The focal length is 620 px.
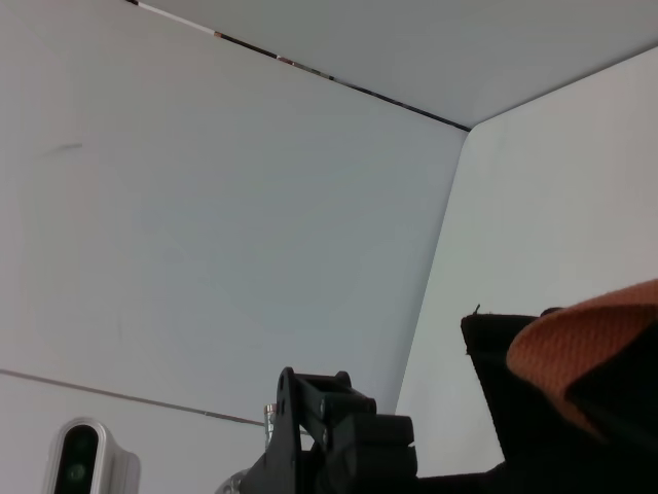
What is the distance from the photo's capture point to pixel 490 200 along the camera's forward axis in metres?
0.66

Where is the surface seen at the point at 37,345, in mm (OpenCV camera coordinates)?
(-308, 100, 648)

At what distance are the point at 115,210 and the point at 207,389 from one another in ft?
0.72

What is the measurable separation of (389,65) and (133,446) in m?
0.49

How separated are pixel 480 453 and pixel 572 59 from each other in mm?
356

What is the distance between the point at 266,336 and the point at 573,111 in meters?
0.40

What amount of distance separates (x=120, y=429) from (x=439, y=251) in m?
0.41

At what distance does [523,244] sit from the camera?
582mm

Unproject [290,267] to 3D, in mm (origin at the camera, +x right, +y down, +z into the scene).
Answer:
(-53, 22, 724)

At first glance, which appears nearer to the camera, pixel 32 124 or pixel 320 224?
pixel 32 124

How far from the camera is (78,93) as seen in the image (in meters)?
0.66

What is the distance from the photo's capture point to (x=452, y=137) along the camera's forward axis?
775 millimetres

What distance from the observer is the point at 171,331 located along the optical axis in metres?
0.69

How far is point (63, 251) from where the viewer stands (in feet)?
2.15

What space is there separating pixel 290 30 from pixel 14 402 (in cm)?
47.5

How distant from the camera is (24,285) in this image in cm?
64.5

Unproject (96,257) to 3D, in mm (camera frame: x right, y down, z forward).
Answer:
(-254, 10, 665)

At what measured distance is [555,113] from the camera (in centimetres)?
59.6

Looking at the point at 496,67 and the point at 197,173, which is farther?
the point at 197,173

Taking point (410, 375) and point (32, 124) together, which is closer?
point (32, 124)

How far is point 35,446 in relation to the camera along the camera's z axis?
0.65 meters
